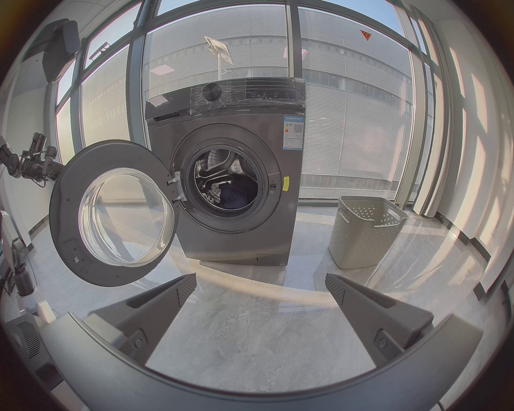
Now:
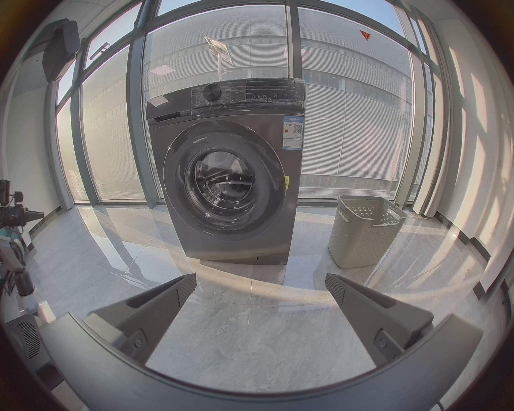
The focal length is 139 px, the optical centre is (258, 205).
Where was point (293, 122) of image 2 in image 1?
[293, 121]
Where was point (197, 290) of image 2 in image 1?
[197, 291]
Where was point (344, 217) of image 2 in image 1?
[344, 217]
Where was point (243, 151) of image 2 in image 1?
[242, 151]
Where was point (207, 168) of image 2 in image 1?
[207, 169]
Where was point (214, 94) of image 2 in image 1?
[214, 93]
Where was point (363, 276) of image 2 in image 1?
[364, 277]
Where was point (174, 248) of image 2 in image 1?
[174, 248]
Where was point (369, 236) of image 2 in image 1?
[369, 237]
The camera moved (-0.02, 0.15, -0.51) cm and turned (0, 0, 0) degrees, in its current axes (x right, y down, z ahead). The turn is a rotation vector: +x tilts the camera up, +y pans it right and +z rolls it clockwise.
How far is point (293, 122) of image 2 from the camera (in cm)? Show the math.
In image 1: (293, 121)
Lens distortion: too large to triangulate
Estimated depth ≈ 39.8 cm
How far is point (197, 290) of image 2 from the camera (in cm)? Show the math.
In image 1: (197, 291)
Lens distortion: too large to triangulate
Estimated depth ≈ 58.4 cm
